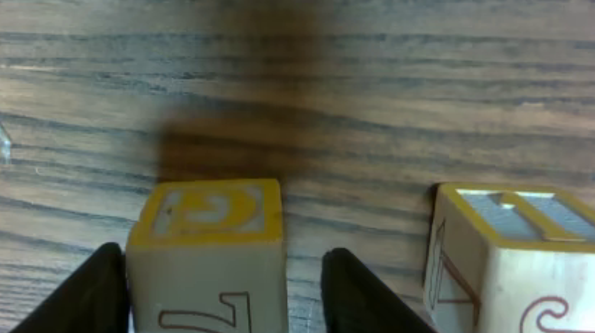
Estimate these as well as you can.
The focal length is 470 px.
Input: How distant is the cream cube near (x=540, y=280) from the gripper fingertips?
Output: Something like 5.5 centimetres.
